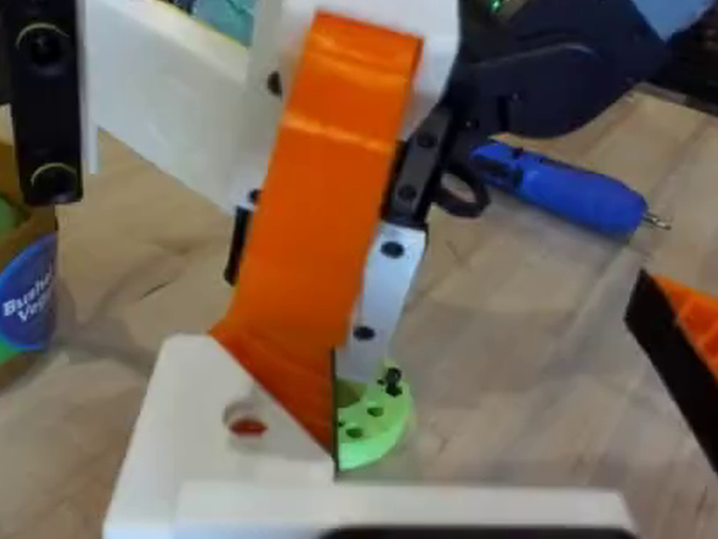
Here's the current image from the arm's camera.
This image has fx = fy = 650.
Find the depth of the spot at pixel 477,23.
It's about 246 mm away.
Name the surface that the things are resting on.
A light wooden tabletop
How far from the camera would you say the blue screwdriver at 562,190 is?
The blue screwdriver at 562,190 sits about 541 mm away.
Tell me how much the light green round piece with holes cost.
I can't tell its price from the photo.
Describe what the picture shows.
A white and orange robotic gripper with black parts is seen close up over a wooden surface, with a light green round piece with holes, a blue-handled tool and part of a cardboard container with a blue label nearby.
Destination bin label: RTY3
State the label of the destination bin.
RTY3
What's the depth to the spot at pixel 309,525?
Looks like 84 mm.
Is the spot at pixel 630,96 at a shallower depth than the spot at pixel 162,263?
no
